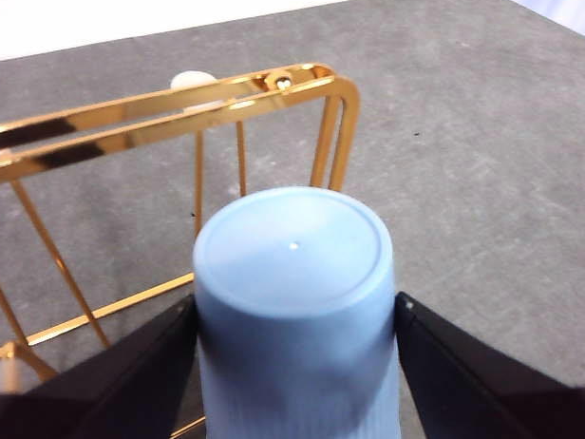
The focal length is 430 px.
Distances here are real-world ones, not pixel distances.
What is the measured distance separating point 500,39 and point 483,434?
0.637 metres

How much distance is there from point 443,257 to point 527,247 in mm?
72

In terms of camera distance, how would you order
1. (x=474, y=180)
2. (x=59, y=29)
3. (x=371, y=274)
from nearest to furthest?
(x=371, y=274)
(x=474, y=180)
(x=59, y=29)

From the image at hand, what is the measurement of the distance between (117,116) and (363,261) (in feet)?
0.262

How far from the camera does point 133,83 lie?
44.8cm

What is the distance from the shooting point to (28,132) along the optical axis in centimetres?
11.5

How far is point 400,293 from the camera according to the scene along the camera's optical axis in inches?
5.34

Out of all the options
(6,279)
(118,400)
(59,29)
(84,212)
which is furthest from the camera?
(59,29)

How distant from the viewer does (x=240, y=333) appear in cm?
10.4

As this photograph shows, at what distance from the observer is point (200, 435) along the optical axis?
0.740ft

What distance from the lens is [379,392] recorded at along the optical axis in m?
0.116

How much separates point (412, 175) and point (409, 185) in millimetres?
16

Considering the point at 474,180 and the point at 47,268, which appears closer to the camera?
the point at 47,268

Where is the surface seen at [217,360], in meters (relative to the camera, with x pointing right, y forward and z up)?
(-0.020, 0.113, -0.037)

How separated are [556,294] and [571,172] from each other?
6.14 inches

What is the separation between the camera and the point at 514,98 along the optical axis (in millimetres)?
490

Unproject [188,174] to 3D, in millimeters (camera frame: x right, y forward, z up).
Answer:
(-87, 361, 38)

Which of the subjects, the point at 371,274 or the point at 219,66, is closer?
the point at 371,274

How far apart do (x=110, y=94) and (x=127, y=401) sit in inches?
15.94

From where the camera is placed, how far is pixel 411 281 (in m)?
0.304

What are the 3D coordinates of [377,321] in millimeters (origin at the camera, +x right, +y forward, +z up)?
(22, 110, -26)

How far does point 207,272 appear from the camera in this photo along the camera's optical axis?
0.357 feet

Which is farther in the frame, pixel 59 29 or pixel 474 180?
pixel 59 29
